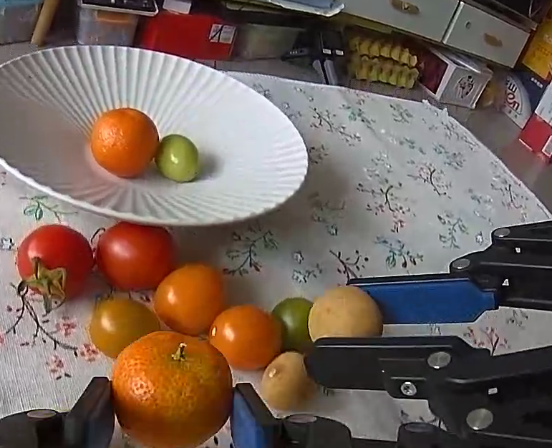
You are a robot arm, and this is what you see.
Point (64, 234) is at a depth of 23.4 cm.
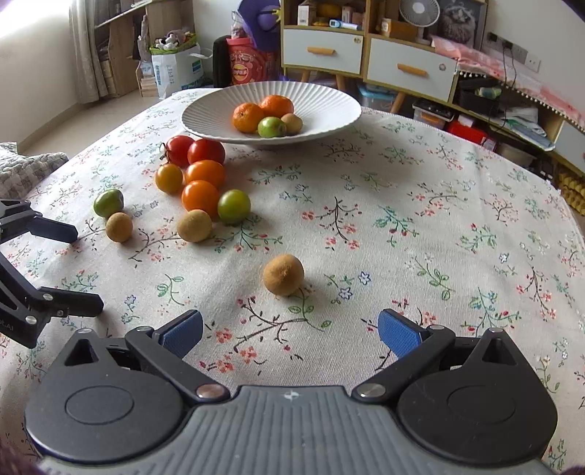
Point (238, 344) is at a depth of 15.3 cm.
